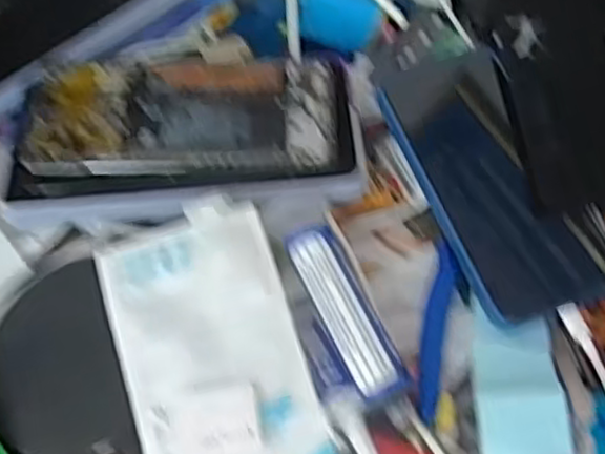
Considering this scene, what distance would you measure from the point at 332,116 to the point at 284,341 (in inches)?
5.23

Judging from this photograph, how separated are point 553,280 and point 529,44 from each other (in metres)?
0.147

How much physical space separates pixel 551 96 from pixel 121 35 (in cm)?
26.4

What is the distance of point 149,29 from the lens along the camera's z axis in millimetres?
473

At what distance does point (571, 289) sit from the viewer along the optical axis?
38.8 cm

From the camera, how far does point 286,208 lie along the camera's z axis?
392 millimetres

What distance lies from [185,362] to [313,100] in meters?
0.160

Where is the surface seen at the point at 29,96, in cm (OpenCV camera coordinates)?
(-15.0, -7.4, 42.4)

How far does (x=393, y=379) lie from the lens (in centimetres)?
34.2

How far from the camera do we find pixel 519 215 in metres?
0.401

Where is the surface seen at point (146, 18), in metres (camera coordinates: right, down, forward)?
(-0.096, -0.131, 0.466)

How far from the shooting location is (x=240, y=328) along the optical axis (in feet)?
1.164

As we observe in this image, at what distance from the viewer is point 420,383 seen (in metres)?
0.358

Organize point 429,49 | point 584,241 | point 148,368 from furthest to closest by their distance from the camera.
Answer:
point 429,49 > point 584,241 > point 148,368

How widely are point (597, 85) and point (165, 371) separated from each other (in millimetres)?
300

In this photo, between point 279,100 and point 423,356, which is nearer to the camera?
point 423,356

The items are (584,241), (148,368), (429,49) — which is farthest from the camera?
(429,49)

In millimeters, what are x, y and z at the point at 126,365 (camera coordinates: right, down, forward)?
(-79, 62, 355)

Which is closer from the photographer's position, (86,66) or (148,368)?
(148,368)

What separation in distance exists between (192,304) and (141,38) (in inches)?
7.79

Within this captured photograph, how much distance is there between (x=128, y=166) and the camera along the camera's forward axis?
40.2 cm

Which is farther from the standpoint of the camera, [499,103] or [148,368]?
[499,103]

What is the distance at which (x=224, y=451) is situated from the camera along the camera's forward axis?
0.343 meters
